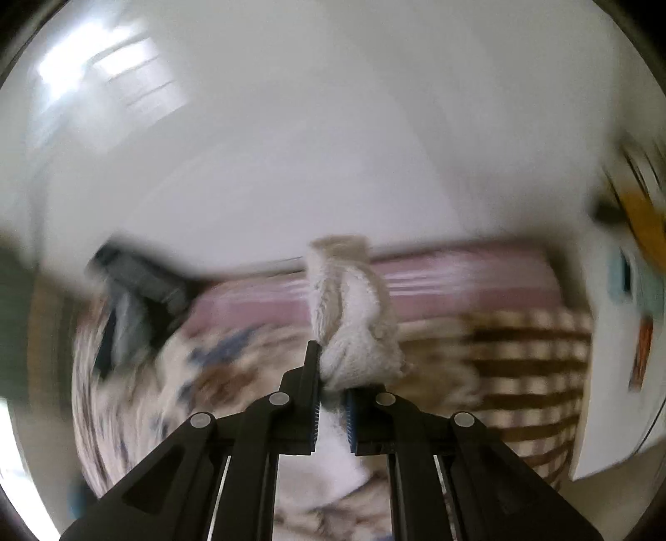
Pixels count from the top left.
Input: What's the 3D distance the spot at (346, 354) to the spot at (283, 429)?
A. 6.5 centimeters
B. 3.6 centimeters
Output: B
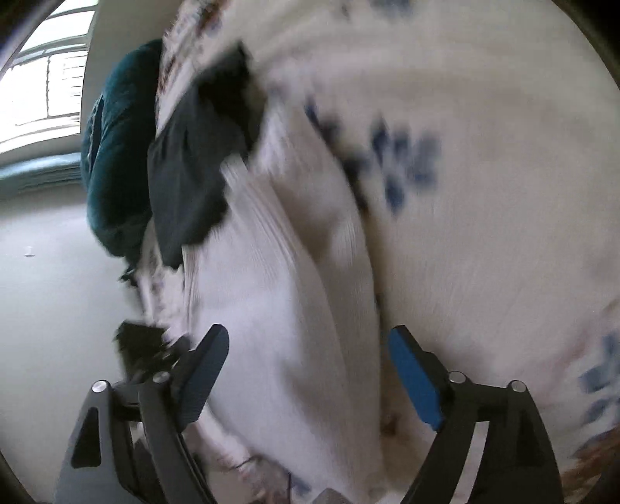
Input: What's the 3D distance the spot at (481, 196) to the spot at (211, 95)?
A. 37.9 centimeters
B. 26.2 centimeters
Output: B
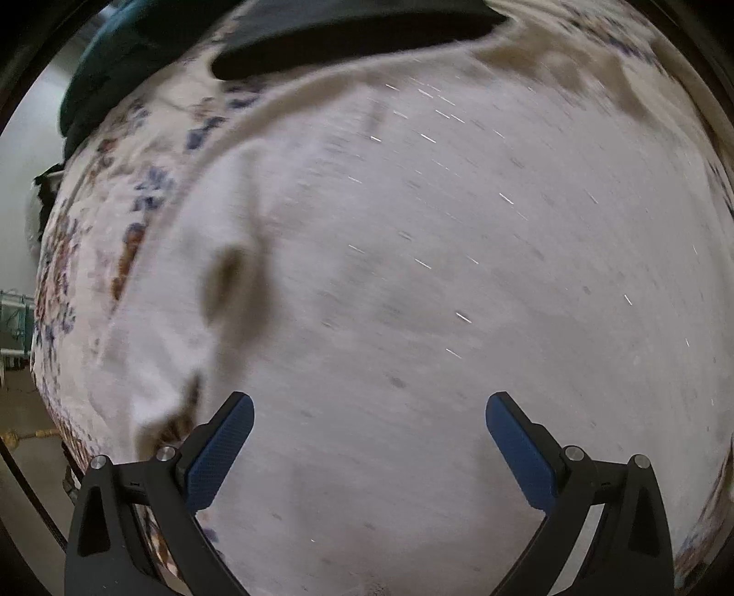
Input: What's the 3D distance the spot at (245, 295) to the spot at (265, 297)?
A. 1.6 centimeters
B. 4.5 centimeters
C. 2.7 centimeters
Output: A
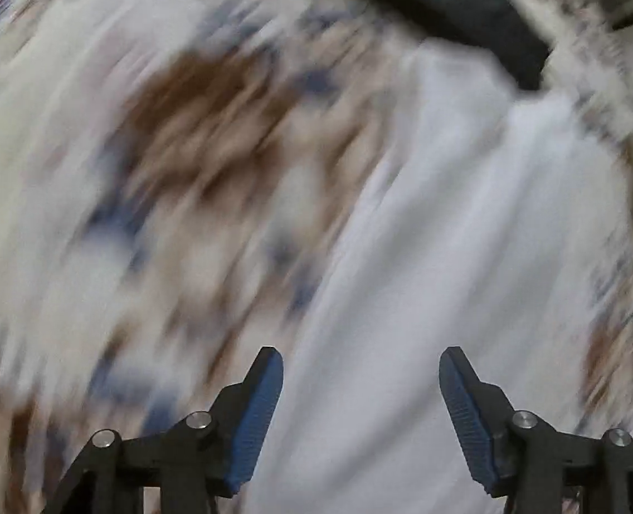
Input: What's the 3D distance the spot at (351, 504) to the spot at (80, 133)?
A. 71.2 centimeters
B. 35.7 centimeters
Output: B
